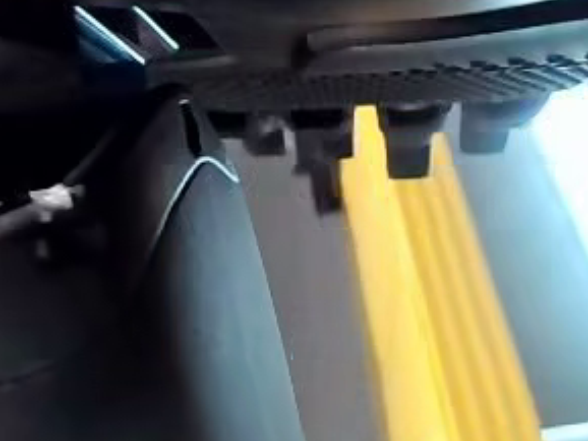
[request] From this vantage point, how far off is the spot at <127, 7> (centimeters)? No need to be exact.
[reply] 6 cm
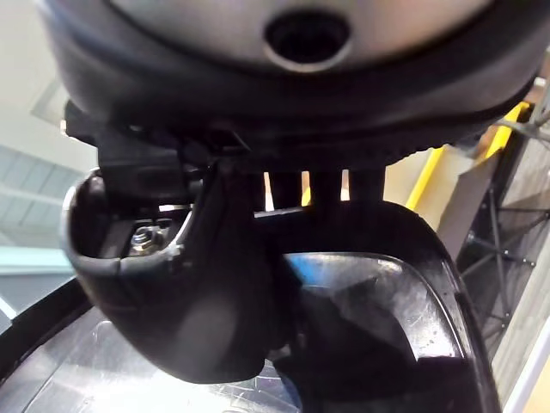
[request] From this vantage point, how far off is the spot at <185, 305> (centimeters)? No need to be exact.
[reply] 6 cm
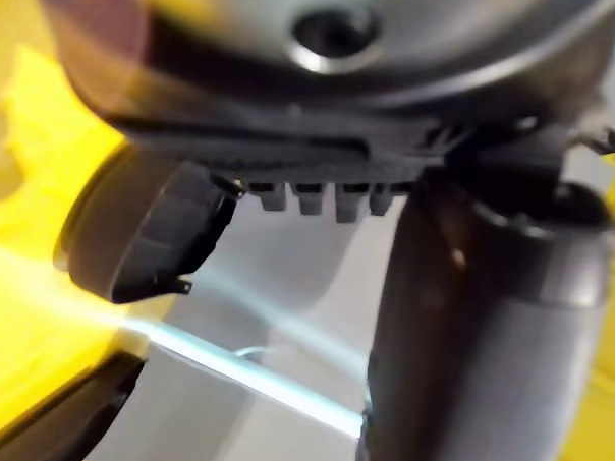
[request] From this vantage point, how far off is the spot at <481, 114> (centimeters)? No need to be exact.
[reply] 5 cm
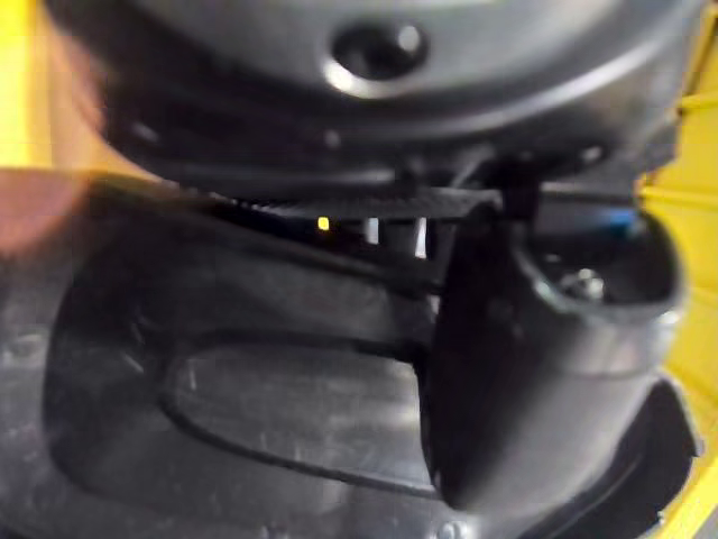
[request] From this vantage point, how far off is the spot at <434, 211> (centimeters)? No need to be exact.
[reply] 7 cm
